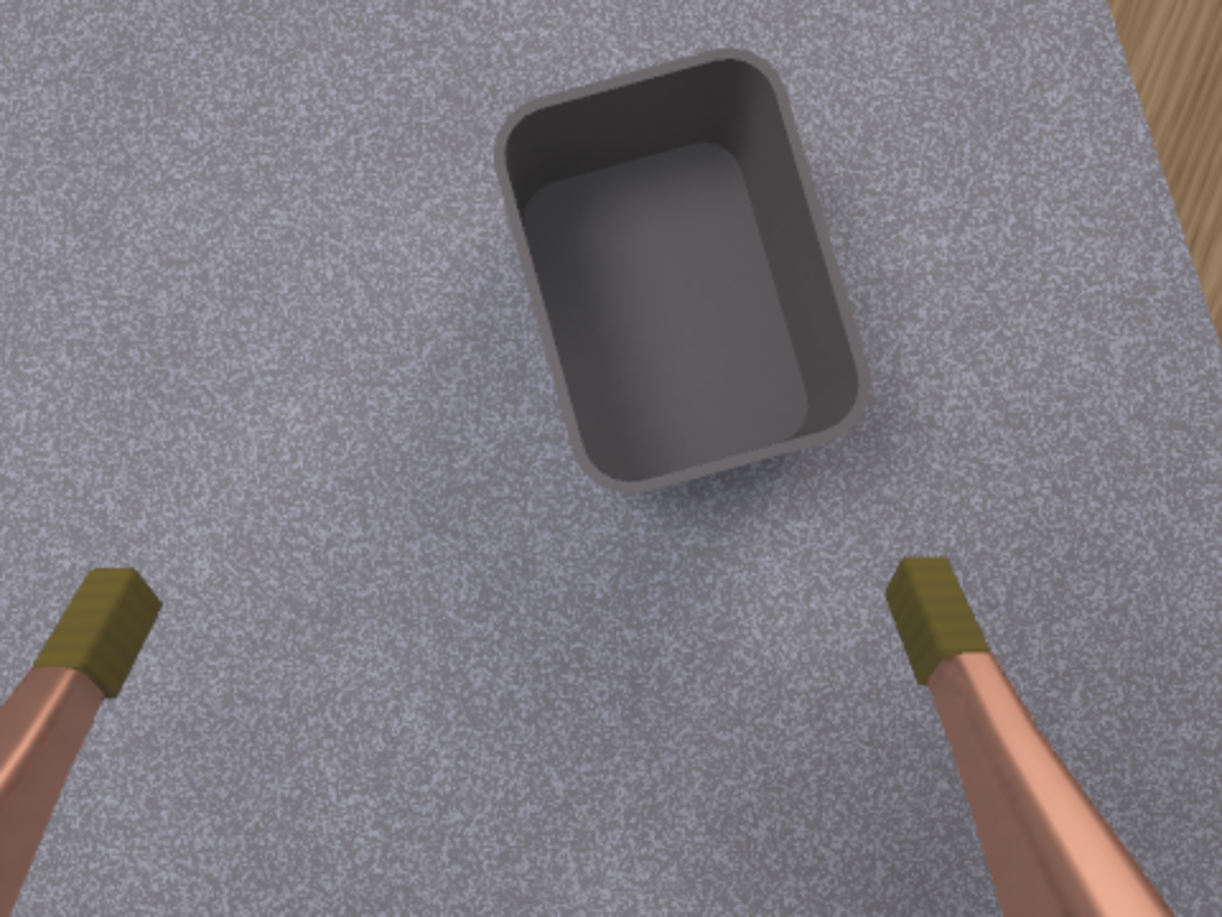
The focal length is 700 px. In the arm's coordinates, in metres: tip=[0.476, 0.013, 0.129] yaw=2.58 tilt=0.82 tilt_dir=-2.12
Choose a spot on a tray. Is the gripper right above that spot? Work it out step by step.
Tray: pixel (681, 271)
Where the gripper would land, going straight down: (562, 533)
Gap right in the picture ~ 0.036 m
Gap up in the picture ~ 0.077 m
Picture right, in the arm's axes = (cos(yaw), sin(yaw)) = (cos(2.58), sin(2.58)) = (-0.846, 0.533)
Picture up, in the arm's axes = (-sin(yaw), cos(yaw)) = (-0.533, -0.846)
Move = gap right * picture right + gap up * picture up = 0.036 * (-0.846, 0.533) + 0.077 * (-0.533, -0.846) = (-0.071, -0.046) m
Goal = tip + move = (0.476, 0.013) + (-0.071, -0.046) = (0.405, -0.033) m
Length of the move = sqrt((-0.071)**2 + (-0.046)**2) = 0.085 m
Lined up (within 0.02 m)? 0.085 >= 0.02, so no
